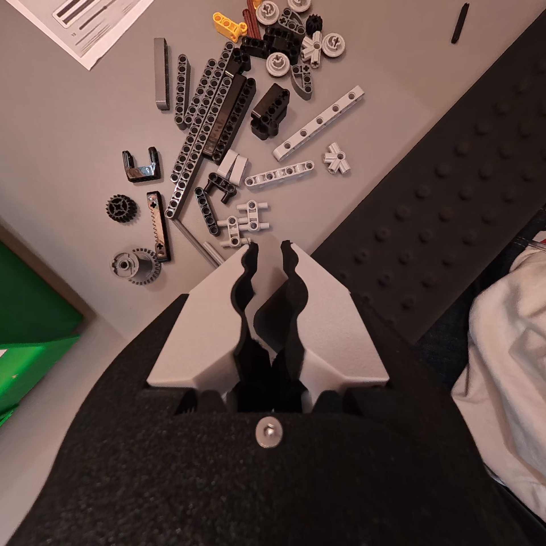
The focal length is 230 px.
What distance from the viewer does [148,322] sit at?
181mm

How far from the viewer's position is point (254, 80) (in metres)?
0.178

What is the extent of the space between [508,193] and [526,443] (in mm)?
211

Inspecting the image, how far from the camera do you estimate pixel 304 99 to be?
0.186 m

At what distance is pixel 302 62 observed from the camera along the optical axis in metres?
0.187

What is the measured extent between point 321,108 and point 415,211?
4.38 inches

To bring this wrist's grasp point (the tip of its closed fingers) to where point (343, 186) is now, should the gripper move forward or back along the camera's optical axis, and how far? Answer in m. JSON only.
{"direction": "forward", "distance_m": 0.033}

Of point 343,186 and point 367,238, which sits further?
point 343,186

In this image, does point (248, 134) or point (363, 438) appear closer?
point (363, 438)

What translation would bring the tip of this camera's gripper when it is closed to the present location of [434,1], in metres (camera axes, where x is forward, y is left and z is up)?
(0.037, -0.134, 0.210)

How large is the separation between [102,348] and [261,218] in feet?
0.531

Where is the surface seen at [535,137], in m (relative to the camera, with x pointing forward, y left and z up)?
(0.167, -0.191, 0.099)

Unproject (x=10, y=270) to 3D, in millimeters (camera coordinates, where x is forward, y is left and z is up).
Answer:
(159, 182, 2)

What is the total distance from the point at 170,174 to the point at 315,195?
118 mm

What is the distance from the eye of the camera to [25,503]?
17.6 centimetres

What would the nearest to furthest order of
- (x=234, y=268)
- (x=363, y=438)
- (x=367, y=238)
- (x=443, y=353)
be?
(x=363, y=438), (x=234, y=268), (x=367, y=238), (x=443, y=353)

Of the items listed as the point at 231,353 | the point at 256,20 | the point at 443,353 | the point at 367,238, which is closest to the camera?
the point at 231,353

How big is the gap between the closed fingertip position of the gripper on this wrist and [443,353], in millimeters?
233

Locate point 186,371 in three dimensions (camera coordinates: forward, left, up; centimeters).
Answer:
(6.6, 2.5, -2.8)

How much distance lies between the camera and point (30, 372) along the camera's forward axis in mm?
137

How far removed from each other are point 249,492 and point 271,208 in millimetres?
170

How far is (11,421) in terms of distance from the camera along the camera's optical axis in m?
0.177

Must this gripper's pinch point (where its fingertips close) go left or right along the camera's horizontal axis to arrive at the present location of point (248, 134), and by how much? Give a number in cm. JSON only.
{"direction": "left", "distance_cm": 2.0}

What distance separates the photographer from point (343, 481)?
0.043m

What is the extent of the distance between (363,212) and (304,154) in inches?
2.69

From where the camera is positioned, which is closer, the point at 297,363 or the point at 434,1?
the point at 297,363

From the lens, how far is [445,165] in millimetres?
165
